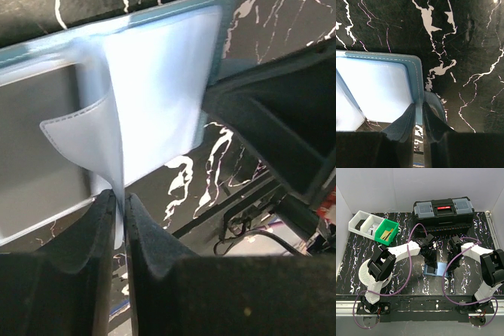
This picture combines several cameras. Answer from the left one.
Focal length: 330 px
how far in front of the tool tip is the pale translucent sleeve page at 101,136, along the approach
1. 2.6cm
2. 1.2cm
1. 2.6cm

Looking down from my wrist, is the grey card at 2,155 off to my left?
1. Yes
2. No
1. Yes

Are the gripper and the pale translucent sleeve page at 101,136 aligned to within 3cm?
1. No
2. Yes
2. Yes

What is the remaining forward travel for the fingers to reach the grey card at 2,155? (Unit: cm)
0.7cm

